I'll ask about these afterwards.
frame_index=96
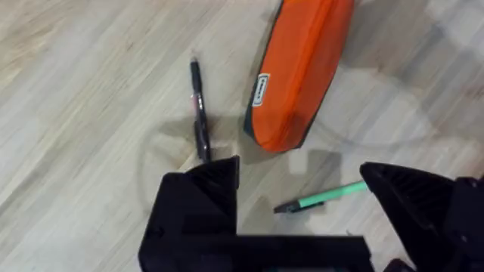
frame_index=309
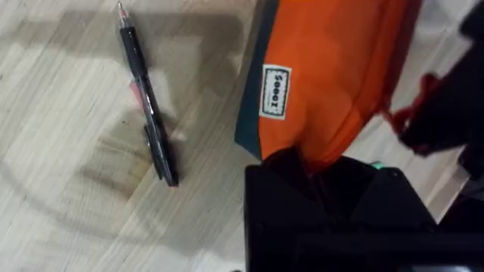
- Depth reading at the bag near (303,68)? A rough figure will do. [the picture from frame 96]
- 25 cm
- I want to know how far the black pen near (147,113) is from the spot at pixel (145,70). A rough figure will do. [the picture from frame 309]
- 3 cm
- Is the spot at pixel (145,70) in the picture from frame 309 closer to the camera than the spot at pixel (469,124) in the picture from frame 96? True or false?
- True
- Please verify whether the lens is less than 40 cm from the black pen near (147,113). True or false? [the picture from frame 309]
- True
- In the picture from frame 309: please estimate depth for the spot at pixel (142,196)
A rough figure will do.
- 24 cm
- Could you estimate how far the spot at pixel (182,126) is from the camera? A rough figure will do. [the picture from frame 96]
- 35 cm
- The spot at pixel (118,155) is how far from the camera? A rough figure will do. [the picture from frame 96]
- 34 cm
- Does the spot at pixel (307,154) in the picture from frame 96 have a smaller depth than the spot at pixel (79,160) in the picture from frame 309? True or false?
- False
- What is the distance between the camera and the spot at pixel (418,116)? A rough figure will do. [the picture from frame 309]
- 13 cm
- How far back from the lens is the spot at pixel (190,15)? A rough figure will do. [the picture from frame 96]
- 34 cm
